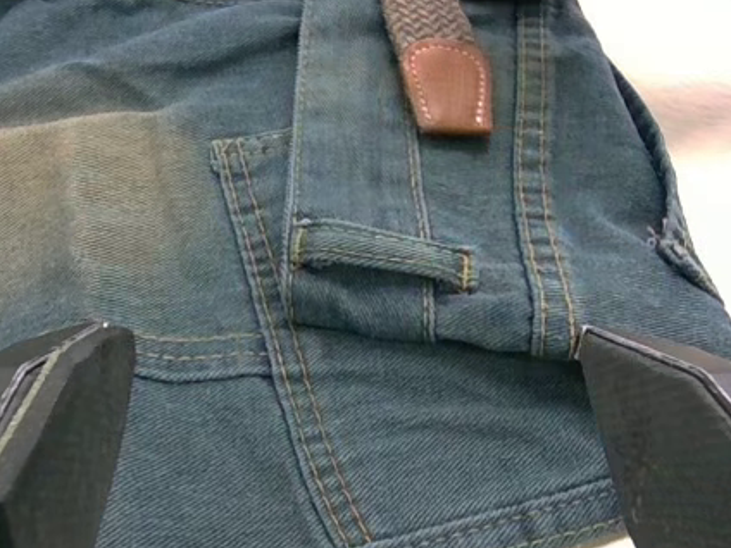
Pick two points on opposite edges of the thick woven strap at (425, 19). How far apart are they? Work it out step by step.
Real size ~ 2.9 cm
Opposite edges: (388, 30), (460, 9)
Size in pixels = sqrt((460 - 388)**2 + (30 - 9)**2) = 75 px
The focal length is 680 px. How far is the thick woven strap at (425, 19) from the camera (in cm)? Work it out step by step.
Depth = focal length * real size / size in pixels = 680 * 2.9 / 75 = 26.3 cm
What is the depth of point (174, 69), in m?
0.265
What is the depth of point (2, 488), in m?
0.061
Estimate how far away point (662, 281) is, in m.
0.222
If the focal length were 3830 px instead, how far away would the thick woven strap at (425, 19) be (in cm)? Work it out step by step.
Depth = focal length * real size / size in pixels = 3830 * 2.9 / 75 = 148.1 cm
